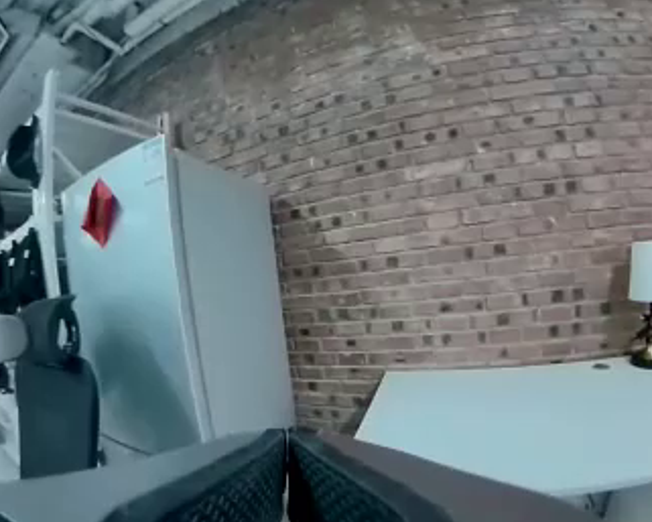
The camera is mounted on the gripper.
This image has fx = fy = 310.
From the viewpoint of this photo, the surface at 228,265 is 848 millimetres away.
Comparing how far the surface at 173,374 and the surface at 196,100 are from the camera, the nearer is the surface at 173,374.
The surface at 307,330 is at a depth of 1197 millimetres.
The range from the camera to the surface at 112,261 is 694 millimetres.
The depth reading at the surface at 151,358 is 666 millimetres.
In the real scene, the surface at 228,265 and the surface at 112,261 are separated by 321 millimetres, point to point.
